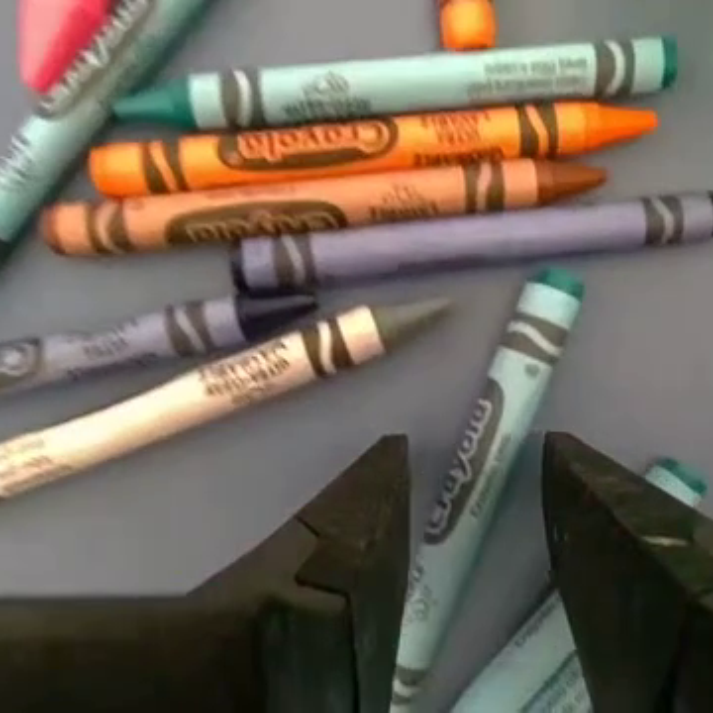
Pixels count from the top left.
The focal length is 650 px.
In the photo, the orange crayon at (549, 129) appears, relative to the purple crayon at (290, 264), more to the right.
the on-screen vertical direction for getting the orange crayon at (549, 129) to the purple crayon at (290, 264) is down
